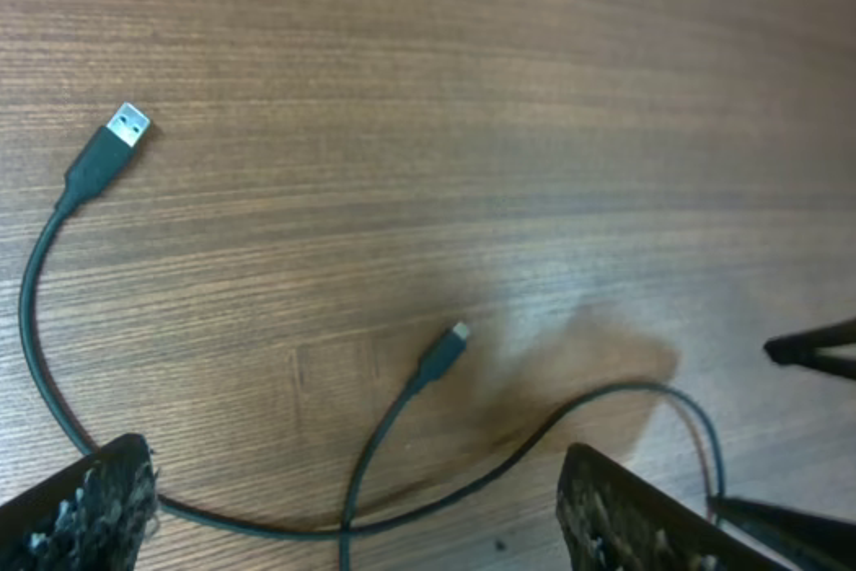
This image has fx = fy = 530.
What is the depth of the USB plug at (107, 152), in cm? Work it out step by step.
Actual span: about 4.9 cm
Edge pixels: (61, 211), (139, 113)
Span in the image = sqrt((139 - 61)^2 + (211 - 113)^2) = 125 px
Distance = focal length * actual span / span in the image = 530 * 4.9 / 125 = 20.8 cm
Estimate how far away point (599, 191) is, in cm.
30.8
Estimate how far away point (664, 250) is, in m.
0.321
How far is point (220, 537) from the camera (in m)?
0.212
